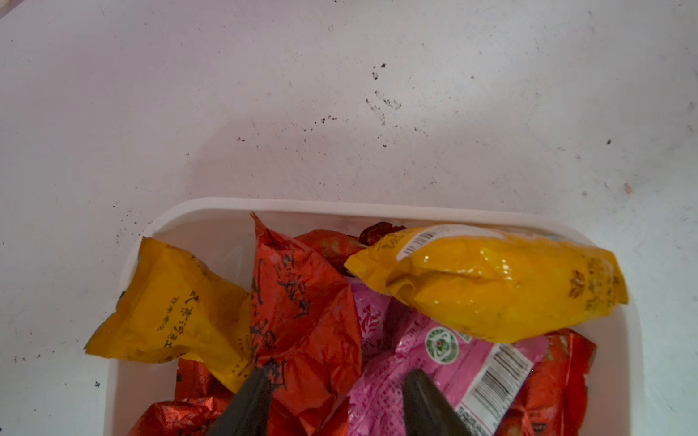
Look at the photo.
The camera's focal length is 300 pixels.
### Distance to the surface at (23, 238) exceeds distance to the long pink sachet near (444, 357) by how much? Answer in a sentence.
Depth-wise, the surface at (23, 238) exceeds the long pink sachet near (444, 357) by 97 mm.

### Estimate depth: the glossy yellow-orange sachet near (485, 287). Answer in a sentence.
The glossy yellow-orange sachet near (485, 287) has a depth from the camera of 101 mm.

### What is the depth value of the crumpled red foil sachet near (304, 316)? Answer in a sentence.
The photo places the crumpled red foil sachet near (304, 316) at a depth of 123 mm.

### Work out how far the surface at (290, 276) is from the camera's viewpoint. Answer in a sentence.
Along the camera's viewing axis, the surface at (290, 276) is 122 mm out.

